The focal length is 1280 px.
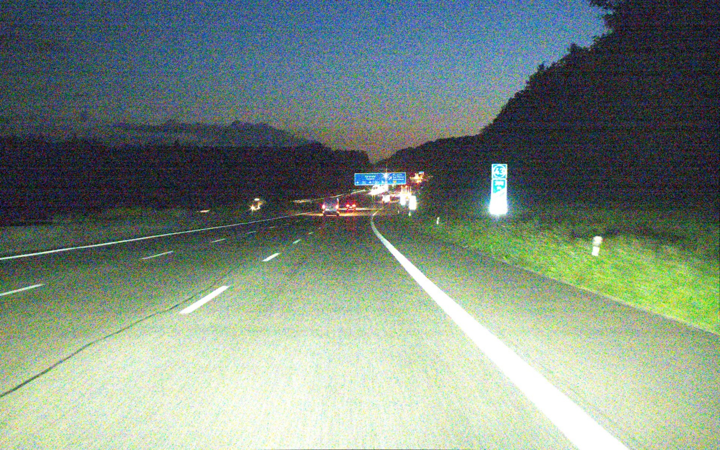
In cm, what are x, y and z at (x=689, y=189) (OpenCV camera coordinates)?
(933, -88, 3615)

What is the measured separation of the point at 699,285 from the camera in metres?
18.9

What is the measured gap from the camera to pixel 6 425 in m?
9.11

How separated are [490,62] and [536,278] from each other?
2950 centimetres

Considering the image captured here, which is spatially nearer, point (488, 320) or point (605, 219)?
point (488, 320)

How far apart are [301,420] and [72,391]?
2.43m

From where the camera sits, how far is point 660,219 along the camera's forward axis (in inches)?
1460

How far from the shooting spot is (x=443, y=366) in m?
12.7

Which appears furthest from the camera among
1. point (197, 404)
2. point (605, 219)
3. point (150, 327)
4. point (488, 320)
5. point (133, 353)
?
point (605, 219)

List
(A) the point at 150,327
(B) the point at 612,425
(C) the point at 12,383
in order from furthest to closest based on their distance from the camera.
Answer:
(A) the point at 150,327 > (C) the point at 12,383 > (B) the point at 612,425

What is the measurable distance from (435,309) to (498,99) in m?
38.2

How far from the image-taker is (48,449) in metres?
8.19

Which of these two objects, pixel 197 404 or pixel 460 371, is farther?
pixel 460 371

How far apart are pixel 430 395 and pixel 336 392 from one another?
2.62 ft

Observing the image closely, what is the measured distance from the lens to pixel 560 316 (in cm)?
1883

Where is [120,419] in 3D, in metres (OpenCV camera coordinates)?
(-1.72, 1.44, 9.33)

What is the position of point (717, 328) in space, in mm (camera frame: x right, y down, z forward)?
(4534, 1352, 16164)

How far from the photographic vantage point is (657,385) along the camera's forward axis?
11.4m

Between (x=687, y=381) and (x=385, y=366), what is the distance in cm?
287

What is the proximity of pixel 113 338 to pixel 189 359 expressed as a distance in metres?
2.36

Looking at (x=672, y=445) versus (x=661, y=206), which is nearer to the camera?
(x=672, y=445)

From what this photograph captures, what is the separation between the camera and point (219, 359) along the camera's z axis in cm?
1316

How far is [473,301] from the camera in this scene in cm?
2156
